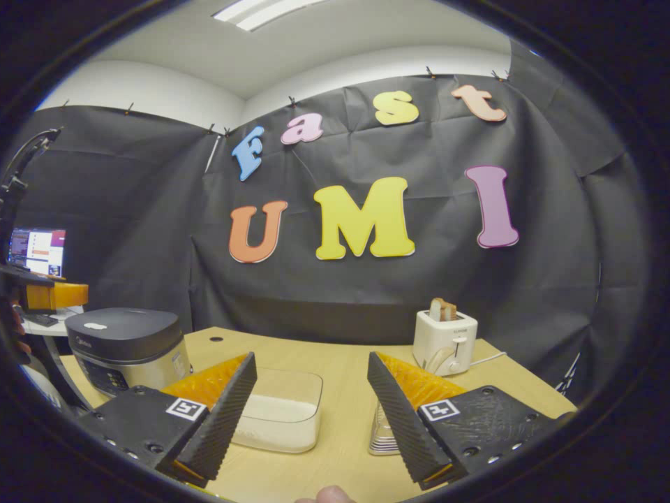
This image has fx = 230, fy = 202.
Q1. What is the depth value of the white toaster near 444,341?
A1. Approximately 43.4 cm.

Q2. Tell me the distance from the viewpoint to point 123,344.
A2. Approximately 18.0 cm.

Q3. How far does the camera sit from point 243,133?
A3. Approximately 127.4 cm.

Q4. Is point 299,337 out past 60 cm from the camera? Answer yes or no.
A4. Yes.

